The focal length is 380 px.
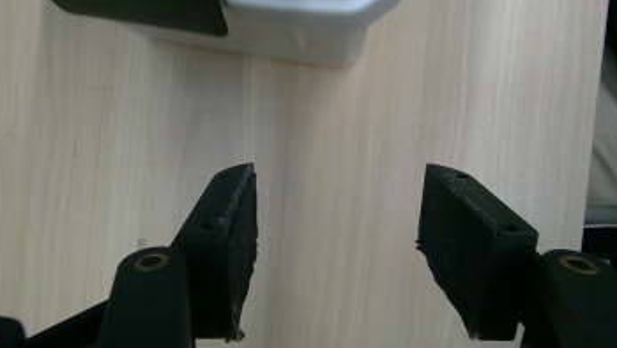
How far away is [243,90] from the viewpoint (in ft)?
0.840

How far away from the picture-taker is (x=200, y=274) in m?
0.073

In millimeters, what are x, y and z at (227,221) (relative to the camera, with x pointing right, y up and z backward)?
(-16, -10, -77)

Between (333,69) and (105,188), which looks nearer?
(333,69)

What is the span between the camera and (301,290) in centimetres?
25.9

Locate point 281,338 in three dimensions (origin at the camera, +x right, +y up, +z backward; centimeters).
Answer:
(-1.8, -11.2, -26.2)

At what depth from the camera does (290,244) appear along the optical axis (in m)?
0.258

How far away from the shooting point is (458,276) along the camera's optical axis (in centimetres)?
8.3

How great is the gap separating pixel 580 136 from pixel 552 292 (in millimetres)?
221

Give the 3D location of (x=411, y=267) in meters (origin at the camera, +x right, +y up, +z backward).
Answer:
(0.067, -0.061, -0.251)

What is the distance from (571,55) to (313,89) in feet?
0.529

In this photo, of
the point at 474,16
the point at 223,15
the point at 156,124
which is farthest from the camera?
the point at 156,124

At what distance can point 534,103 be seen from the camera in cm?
23.9

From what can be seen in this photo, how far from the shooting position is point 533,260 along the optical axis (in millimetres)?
72

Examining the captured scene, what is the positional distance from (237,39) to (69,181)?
163mm

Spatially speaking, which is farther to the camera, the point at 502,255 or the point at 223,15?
the point at 223,15

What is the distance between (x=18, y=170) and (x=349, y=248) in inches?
9.70

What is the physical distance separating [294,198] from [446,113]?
112mm

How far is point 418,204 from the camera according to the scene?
248 millimetres

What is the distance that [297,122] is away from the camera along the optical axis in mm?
253

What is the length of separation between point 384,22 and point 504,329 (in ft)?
0.696

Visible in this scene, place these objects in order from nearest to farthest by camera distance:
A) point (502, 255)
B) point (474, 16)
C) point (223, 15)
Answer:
point (502, 255) → point (223, 15) → point (474, 16)

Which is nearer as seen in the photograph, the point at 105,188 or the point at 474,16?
the point at 474,16
